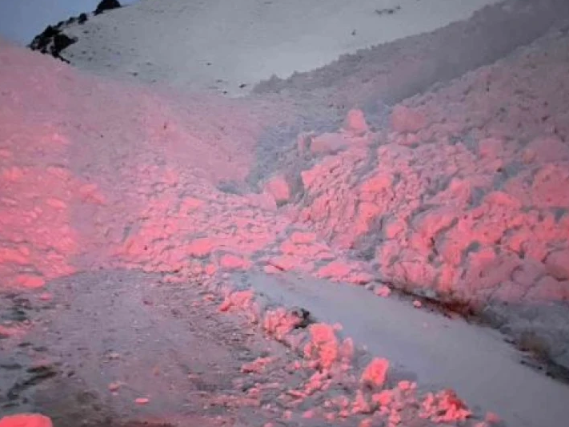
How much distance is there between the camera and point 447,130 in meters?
8.11

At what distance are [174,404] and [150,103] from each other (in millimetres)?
7734

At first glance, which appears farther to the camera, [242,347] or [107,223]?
[107,223]

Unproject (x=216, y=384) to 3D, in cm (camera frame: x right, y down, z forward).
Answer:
(-46, 115, 366)

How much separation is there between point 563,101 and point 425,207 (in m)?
2.76

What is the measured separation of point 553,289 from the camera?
513 cm

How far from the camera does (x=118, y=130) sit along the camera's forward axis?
8608 millimetres

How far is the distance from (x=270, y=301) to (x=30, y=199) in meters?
3.10

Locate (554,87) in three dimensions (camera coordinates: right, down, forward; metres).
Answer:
(3.83, -1.79, 7.93)

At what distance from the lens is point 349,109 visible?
11638 millimetres

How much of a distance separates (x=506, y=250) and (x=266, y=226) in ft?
9.16

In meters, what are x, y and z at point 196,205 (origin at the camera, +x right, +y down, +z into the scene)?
(-1.15, -0.10, 7.00)

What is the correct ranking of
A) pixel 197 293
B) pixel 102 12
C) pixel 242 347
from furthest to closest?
pixel 102 12, pixel 197 293, pixel 242 347

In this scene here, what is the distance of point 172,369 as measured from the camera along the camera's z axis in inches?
148

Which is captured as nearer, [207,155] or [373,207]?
[373,207]

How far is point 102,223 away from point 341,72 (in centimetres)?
1000

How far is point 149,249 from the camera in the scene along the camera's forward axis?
5.92m

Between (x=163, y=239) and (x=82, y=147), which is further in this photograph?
(x=82, y=147)

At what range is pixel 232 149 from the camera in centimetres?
980

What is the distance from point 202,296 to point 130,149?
3.86 m

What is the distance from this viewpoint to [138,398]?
3349 mm

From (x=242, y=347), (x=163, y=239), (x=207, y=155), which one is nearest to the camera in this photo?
(x=242, y=347)

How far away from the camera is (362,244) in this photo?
6636 mm
